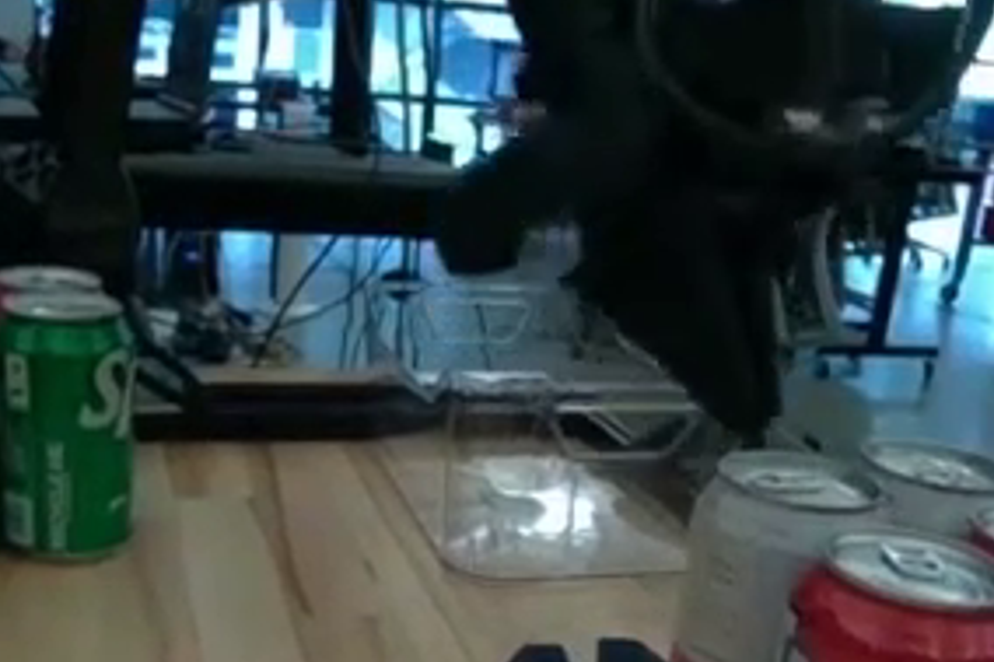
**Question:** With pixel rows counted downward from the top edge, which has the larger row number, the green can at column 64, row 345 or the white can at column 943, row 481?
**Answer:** the white can

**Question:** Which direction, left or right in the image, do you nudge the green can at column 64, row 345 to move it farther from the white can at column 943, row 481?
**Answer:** left

